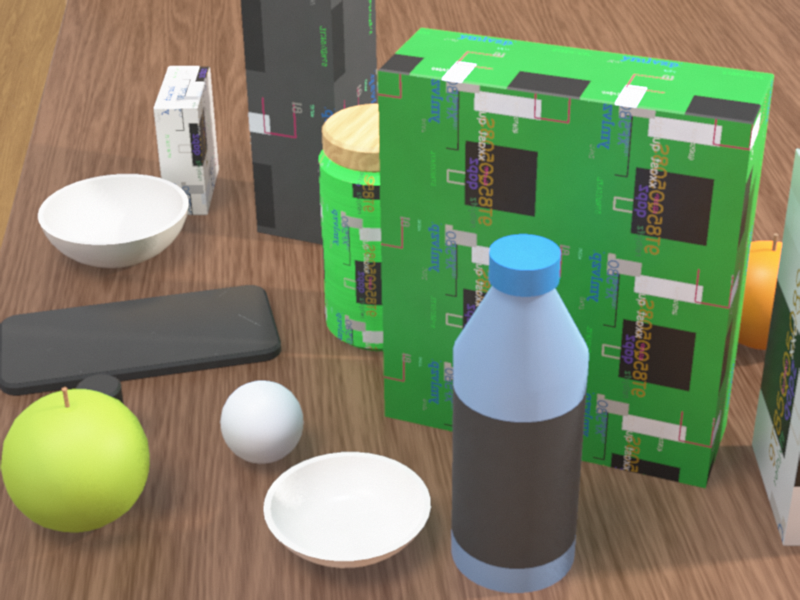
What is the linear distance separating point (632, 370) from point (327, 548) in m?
0.173

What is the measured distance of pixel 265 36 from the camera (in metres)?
0.878

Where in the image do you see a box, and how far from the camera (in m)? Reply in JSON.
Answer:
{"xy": [188, 134], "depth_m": 0.948}

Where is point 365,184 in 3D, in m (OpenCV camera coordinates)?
(-0.019, -0.062, 0.772)

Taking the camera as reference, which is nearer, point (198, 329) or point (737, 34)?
point (198, 329)

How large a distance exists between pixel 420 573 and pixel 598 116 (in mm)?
229

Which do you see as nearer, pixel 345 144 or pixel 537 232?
pixel 537 232

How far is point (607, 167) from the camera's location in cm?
65.5

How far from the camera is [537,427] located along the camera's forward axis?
614mm

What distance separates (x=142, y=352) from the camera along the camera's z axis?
823mm

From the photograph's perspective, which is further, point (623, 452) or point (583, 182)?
point (623, 452)

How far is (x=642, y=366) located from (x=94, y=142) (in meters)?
0.537

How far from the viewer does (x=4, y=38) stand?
113.92 inches

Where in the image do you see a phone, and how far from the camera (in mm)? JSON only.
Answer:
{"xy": [137, 339], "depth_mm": 835}

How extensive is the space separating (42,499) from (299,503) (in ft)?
0.407

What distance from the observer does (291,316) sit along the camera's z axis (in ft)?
2.852

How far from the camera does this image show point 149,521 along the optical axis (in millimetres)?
710

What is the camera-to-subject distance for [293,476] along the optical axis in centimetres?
70.9

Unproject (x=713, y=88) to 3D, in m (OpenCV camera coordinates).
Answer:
(0.143, -0.096, 0.650)
